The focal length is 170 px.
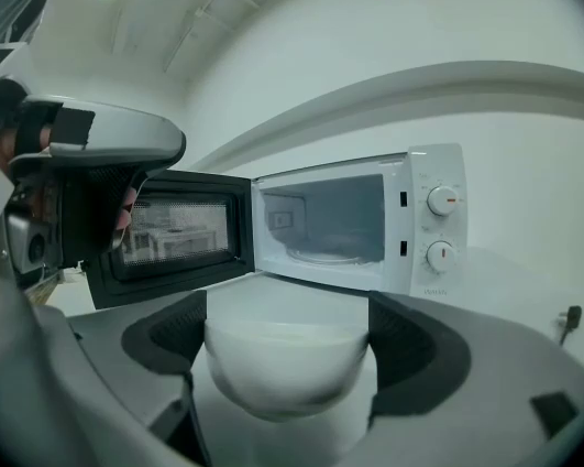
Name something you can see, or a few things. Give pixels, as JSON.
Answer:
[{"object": "bowl", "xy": [283, 359]}]

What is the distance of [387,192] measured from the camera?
9.40 inches

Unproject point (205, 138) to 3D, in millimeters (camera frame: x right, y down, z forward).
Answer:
(-826, -889, 1304)

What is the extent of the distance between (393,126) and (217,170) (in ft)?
4.83

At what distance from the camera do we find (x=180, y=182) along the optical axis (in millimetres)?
259

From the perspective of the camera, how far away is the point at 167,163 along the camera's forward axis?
0.08 meters

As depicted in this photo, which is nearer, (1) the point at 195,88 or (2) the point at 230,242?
(2) the point at 230,242

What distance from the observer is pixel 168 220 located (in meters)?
0.27

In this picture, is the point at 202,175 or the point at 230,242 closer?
the point at 202,175

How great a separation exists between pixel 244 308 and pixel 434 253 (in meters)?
0.30

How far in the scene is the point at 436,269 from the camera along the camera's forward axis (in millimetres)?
184

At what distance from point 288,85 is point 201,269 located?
3.218ft

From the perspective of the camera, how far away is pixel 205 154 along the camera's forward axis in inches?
51.71

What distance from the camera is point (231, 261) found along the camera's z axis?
1.211 feet

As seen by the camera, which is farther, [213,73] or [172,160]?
[213,73]

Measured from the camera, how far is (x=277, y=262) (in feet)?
1.26

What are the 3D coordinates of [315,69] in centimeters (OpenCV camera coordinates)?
(12.4, -81.3, 60.3)

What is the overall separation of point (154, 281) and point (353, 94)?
3.157 ft
